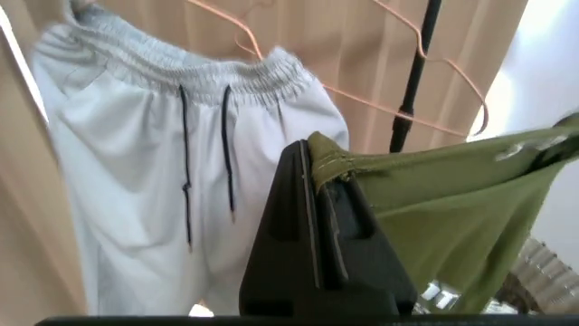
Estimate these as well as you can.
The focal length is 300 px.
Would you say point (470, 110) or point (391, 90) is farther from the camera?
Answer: It would be point (470, 110).
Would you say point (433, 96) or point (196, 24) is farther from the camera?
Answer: It would be point (433, 96).
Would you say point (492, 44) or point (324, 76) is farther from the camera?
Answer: It would be point (492, 44).
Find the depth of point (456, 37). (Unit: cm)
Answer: Estimated at 84.0 centimeters.
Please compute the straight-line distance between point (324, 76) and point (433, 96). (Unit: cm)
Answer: Roughly 43.5 centimeters.
